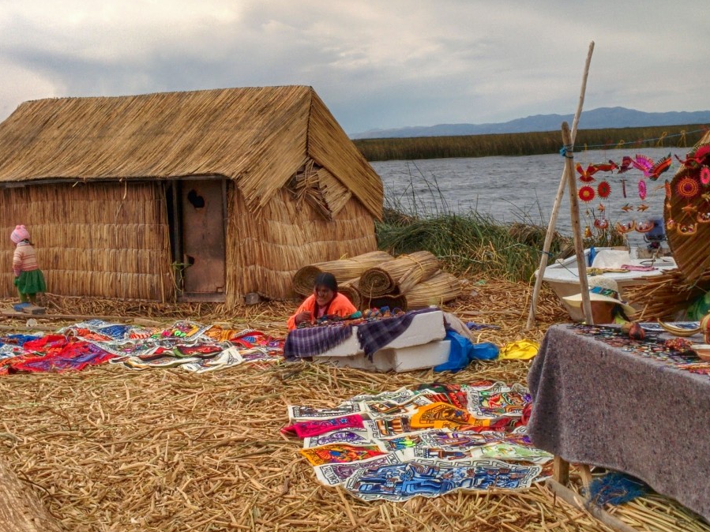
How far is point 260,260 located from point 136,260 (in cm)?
168

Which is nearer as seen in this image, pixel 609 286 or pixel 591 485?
pixel 591 485

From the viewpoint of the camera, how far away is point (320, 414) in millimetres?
5229

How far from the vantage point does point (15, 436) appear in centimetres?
506

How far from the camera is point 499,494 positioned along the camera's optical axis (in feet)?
12.6

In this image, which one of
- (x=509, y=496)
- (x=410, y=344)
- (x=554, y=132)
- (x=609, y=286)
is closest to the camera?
(x=509, y=496)

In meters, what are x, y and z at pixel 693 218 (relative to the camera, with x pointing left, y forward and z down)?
(-2.25, 5.49, -0.32)

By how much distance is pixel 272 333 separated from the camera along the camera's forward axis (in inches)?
317

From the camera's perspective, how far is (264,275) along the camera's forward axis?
379 inches

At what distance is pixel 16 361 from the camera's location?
7095 millimetres

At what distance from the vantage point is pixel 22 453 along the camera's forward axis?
15.7 feet

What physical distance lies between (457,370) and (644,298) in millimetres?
1551

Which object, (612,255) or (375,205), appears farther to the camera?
(375,205)

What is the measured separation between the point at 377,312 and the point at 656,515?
3584 millimetres

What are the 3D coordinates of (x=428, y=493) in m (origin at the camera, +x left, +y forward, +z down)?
(-0.35, 3.88, 1.08)

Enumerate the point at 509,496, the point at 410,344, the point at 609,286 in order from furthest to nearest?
the point at 609,286, the point at 410,344, the point at 509,496

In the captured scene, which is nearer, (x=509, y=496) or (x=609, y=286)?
(x=509, y=496)

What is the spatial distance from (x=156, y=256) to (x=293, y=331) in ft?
13.2

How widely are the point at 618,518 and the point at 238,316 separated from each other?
6.33m

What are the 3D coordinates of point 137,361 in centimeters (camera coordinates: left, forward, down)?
(185, 699, 81)

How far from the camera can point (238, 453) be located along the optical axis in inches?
183

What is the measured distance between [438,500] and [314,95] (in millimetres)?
7673

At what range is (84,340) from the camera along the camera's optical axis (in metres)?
7.78
